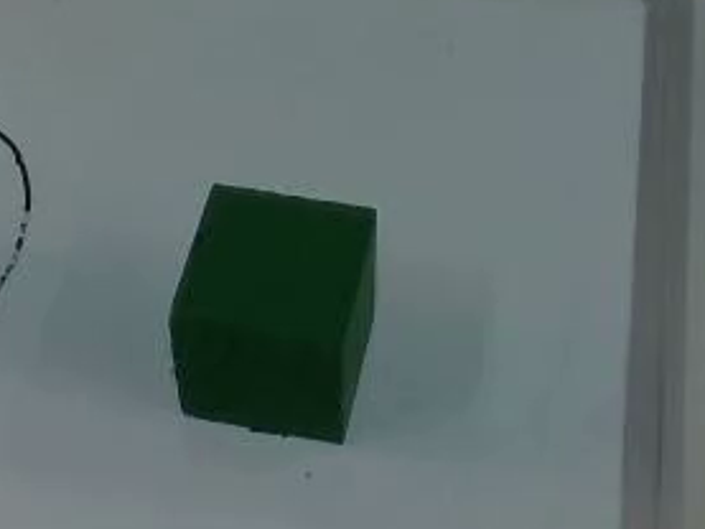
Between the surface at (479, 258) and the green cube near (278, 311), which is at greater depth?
The surface at (479, 258).
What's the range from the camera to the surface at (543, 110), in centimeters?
52.7 cm.
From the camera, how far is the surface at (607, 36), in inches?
21.7 in.
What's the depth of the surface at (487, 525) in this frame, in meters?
0.419 m.
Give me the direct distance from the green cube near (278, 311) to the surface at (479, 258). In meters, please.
0.099 m.
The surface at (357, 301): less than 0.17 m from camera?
No.
